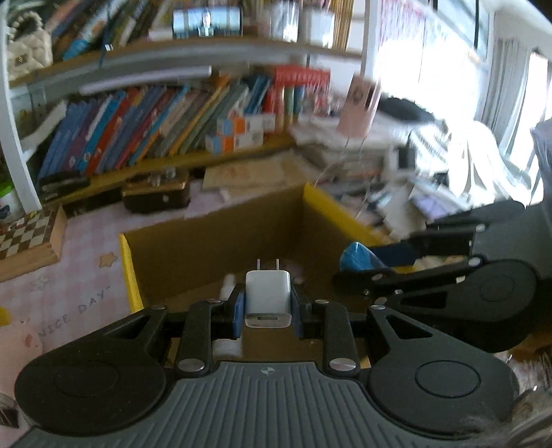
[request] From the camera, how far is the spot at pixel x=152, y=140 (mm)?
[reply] approximately 561 mm
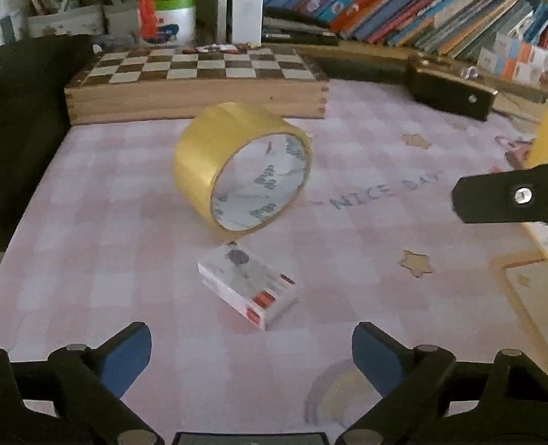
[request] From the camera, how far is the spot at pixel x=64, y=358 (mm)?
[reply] approximately 82 mm
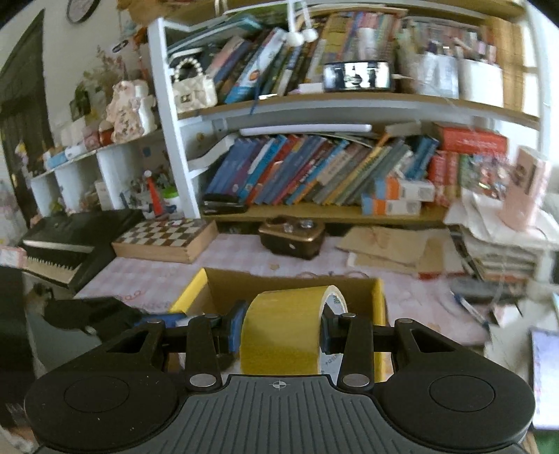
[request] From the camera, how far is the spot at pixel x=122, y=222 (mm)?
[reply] approximately 726 mm
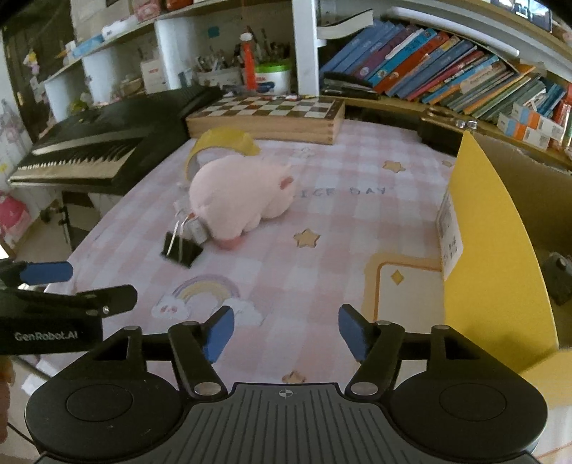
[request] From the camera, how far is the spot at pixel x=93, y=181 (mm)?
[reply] approximately 418 mm
